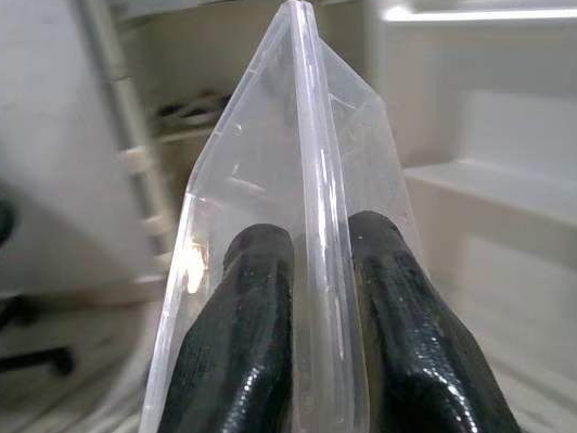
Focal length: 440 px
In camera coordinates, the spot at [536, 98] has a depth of 0.482 metres.
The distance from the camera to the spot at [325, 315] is 0.075 metres.
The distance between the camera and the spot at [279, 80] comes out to 0.148 metres.
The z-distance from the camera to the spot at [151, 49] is 0.832 metres.
